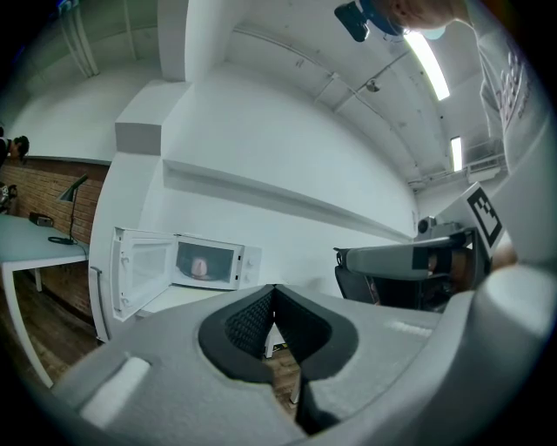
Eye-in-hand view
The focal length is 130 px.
| the spot at (359, 172) farther than the office chair @ (357, 285) by | 27 inches. |
| the spot at (284, 268) depth from viewpoint | 44 inches. |
| real distance the office chair @ (357, 285) to the spot at (284, 268) | 25 inches. |
| the spot at (358, 140) range from camera | 69 inches. |
| the spot at (233, 183) distance from viewpoint | 41 inches. |
| extra camera distance the spot at (178, 145) compared to the spot at (243, 260) | 4 inches. |
